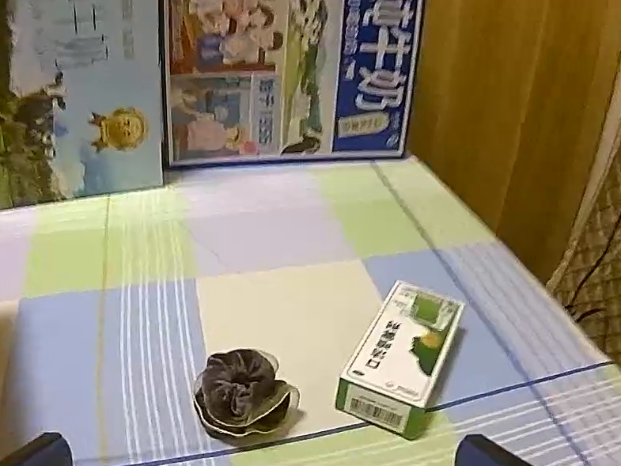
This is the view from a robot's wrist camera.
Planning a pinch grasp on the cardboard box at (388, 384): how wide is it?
56 mm.

